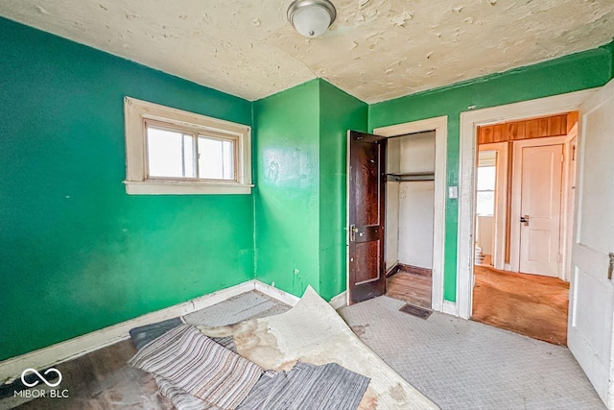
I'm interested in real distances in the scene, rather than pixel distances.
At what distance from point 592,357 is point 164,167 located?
3.73 m

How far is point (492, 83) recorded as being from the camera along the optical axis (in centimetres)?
233

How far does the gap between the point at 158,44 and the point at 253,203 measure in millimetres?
1843

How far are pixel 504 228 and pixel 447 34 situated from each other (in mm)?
3566

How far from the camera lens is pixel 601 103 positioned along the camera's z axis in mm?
1641

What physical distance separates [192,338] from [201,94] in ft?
7.84

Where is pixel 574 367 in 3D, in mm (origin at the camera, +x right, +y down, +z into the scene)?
(1966, 1193, 1769)

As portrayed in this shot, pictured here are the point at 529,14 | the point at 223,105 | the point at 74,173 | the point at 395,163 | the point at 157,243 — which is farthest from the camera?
the point at 395,163

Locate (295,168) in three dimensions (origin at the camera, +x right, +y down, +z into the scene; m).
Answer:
(-0.14, -0.41, 2.71)

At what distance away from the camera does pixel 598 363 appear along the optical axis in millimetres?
1548

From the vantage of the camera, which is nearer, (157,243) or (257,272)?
(157,243)

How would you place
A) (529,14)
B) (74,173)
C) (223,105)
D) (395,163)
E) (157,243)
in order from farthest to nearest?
1. (395,163)
2. (223,105)
3. (157,243)
4. (74,173)
5. (529,14)

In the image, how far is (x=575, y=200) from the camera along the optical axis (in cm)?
196

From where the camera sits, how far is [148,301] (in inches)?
90.0

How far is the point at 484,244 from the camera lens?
4906 millimetres

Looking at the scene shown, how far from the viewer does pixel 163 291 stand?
2.39 metres

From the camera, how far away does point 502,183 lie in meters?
3.97

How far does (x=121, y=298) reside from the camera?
2119mm

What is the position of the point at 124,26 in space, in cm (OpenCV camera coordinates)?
(-129, -126, 170)

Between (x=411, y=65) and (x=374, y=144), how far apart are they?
90 cm

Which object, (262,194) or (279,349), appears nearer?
(279,349)

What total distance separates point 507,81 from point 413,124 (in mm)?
868

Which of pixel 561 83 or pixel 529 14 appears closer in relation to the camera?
pixel 529 14
